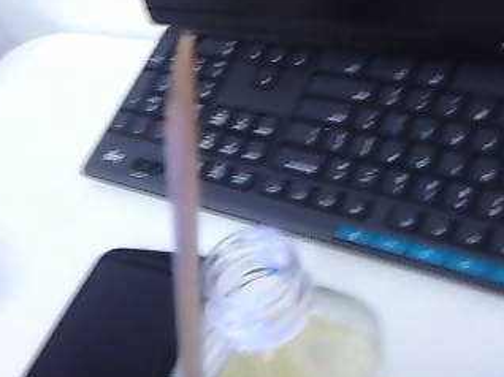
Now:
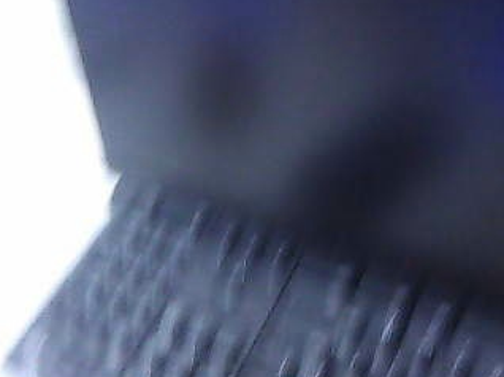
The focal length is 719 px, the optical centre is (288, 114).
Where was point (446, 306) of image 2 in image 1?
[443, 68]
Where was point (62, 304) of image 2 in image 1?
[129, 127]
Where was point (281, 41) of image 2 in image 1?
out of view
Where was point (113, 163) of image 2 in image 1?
[153, 6]
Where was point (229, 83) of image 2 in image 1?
out of view
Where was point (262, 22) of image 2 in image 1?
out of view
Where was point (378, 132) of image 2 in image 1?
out of view
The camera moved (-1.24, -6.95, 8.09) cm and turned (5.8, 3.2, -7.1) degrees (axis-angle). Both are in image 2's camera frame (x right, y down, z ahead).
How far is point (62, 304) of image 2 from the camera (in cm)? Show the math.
Same point in image 1: (129, 127)
Lens distortion: small
With the camera's turn undone = (129, 127) rotated by (-5.8, -3.2, 7.1) degrees = (80, 178)
Parallax in y = 178 - 304 = -126 px
Pixels from centre = 178 - 114 = 64 px
Depth = (focal length × move down - pixels from centre × move ahead) / parallax = (719 × (-6.95) - 64 × 8.09) / (-126) = (-4997.05 - 517.76) / (-126) = -5514.81 / (-126) = 43.8 cm
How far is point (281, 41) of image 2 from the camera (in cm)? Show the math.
Same point in image 1: out of view, so can't triangulate
Estimated depth ≈ 32.7 cm
